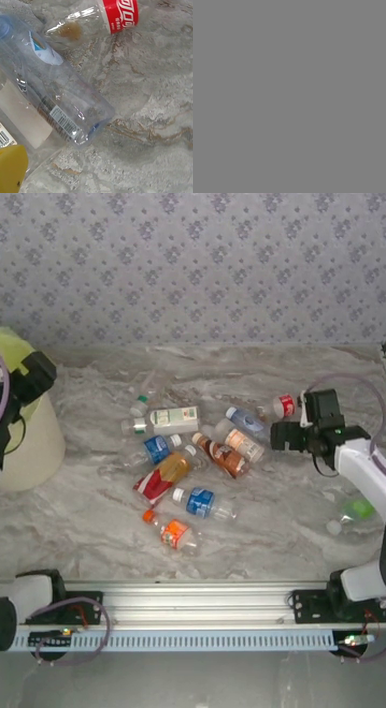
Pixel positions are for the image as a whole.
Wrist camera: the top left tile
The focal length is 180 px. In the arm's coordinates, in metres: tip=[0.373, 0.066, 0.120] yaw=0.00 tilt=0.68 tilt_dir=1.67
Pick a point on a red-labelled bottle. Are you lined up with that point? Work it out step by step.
Red-labelled bottle: pixel (117, 3)
Where the gripper would land if lowered vertically: (120, 138)
Gap right in the image ≈ 0.003 m
Gap up in the image ≈ 0.125 m
Image right, in the arm's axes = (cos(yaw), sin(yaw)) = (cos(0.00), sin(0.00)) = (1.000, 0.000)
Image up, in the arm's axes = (-sin(yaw), cos(yaw)) = (0.000, 1.000)
Move = gap right * image right + gap up * image up = 0.003 * (1.000, 0.000) + 0.125 * (0.000, 1.000) = (0.003, 0.125) m
Target = tip + move = (0.373, 0.066) + (0.003, 0.125) = (0.376, 0.191) m
Length of the move = sqrt(0.003^2 + 0.125^2) = 0.125 m
Lined up (within 0.02 m)? 0.125 >= 0.02, so no
